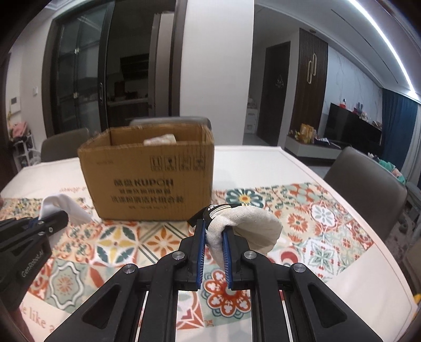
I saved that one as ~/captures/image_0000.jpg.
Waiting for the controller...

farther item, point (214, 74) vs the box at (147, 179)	Point (214, 74)
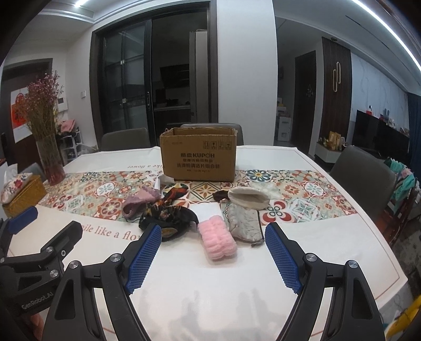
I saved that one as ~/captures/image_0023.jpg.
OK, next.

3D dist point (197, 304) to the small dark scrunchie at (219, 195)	28.1 centimetres
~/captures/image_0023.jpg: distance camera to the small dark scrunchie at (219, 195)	43.1 centimetres
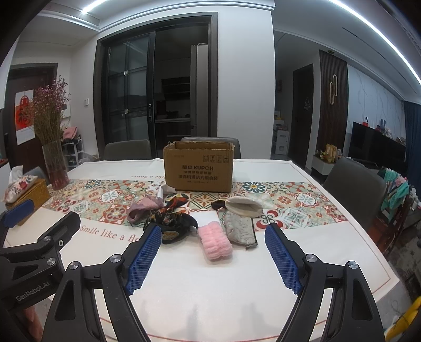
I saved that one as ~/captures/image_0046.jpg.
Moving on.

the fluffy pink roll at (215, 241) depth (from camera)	31.1 centimetres
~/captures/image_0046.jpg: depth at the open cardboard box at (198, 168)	53.3 centimetres
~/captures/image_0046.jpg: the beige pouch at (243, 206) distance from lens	44.5 centimetres
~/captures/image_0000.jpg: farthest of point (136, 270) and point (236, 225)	Point (236, 225)
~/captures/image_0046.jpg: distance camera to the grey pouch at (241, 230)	37.6 centimetres
